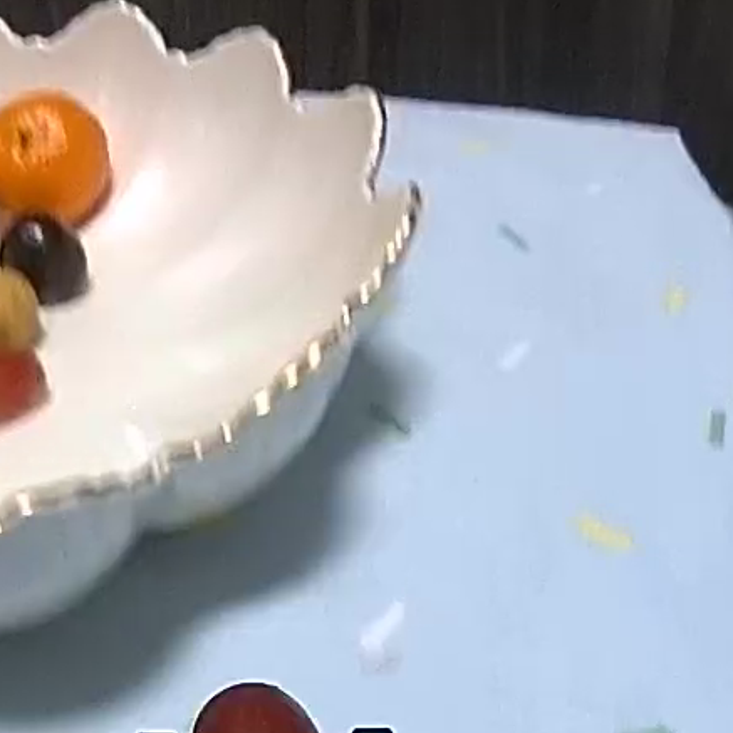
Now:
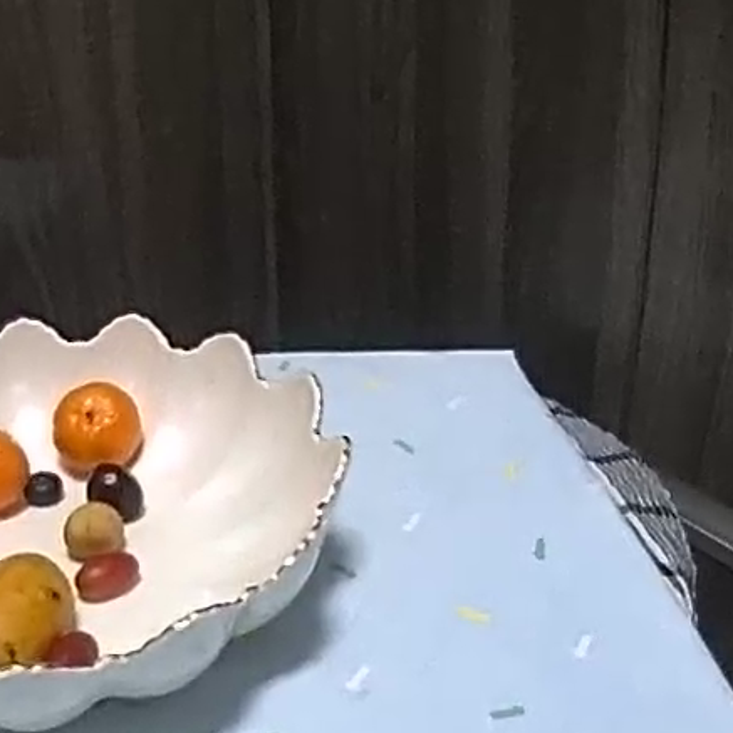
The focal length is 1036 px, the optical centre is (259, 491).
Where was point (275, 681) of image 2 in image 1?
[232, 613]
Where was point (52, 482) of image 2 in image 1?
out of view
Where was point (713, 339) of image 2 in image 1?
out of view
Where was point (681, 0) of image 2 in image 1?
out of view
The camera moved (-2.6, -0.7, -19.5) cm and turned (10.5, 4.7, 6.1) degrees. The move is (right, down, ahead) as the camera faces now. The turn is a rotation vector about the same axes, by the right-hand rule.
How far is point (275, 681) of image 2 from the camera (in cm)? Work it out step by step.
In image 1: (232, 613)
Lens distortion: small
Corrected for the turn = (232, 613) rotated by (-10.5, -4.7, -6.1) degrees = (168, 820)
Parallax in y = 820 - 681 = 139 px
Pixels from centre = 820 - 491 = 329 px
Depth = (focal length × move down - pixels from centre × move ahead) / parallax = (1036 × (-0.7) - 329 × (-19.5)) / 139 = (-725.2 - (-6415.5)) / 139 = 5690.3 / 139 = 40.9 cm
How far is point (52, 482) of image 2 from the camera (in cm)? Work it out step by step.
In image 1: out of view, so can't triangulate
Estimated depth ≈ 52.0 cm
